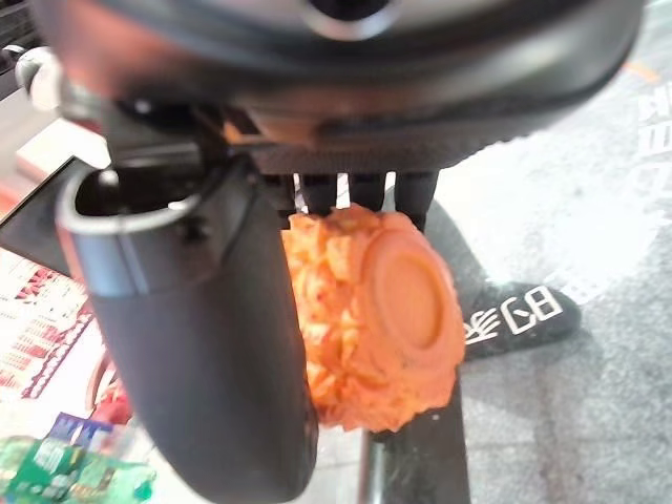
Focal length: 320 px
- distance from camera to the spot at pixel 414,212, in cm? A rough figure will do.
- About 13 centimeters.
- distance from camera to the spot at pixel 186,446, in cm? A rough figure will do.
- About 7 centimeters.
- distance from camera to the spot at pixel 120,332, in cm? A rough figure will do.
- About 6 centimeters.
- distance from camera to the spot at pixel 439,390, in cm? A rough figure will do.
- About 13 centimeters.
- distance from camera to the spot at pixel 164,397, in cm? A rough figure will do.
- About 7 centimeters.
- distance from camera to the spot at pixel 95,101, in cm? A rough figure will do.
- About 5 centimeters.
